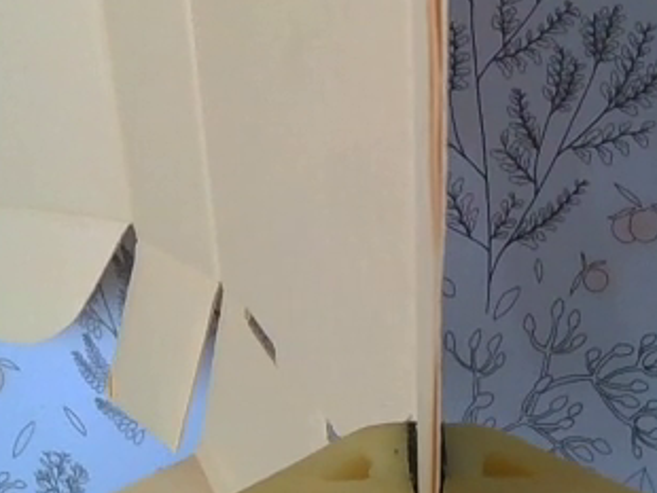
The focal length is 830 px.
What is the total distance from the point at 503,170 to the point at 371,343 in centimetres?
10.8

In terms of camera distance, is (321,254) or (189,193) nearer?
(321,254)

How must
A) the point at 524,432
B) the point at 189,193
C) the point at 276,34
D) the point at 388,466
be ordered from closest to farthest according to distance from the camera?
the point at 388,466, the point at 276,34, the point at 189,193, the point at 524,432

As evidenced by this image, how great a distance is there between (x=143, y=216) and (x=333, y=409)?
0.103 m

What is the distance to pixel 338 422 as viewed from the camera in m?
0.147

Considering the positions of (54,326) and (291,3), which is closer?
(291,3)

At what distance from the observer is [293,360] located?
0.168 meters

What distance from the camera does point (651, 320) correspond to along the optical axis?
0.226m

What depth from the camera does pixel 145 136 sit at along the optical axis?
0.219 m

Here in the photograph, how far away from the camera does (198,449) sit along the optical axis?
23.0 cm

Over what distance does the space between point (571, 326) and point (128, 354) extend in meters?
0.123

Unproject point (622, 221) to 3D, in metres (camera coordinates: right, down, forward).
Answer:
(0.081, -0.007, 0.221)

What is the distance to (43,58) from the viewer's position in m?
0.222

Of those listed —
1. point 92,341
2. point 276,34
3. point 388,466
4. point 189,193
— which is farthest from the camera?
point 92,341

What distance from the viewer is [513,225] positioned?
8.97 inches

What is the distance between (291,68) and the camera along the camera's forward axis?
14.7 cm

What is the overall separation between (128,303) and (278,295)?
7.9cm

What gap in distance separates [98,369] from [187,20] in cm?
12.1

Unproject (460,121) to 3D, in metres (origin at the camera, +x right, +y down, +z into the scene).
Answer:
(0.037, -0.034, 0.225)

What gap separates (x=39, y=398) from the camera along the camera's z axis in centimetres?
27.0

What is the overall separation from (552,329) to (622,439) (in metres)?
0.038

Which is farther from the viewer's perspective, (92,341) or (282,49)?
(92,341)

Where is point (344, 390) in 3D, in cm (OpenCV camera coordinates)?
(0.3, 2.4, 14.4)
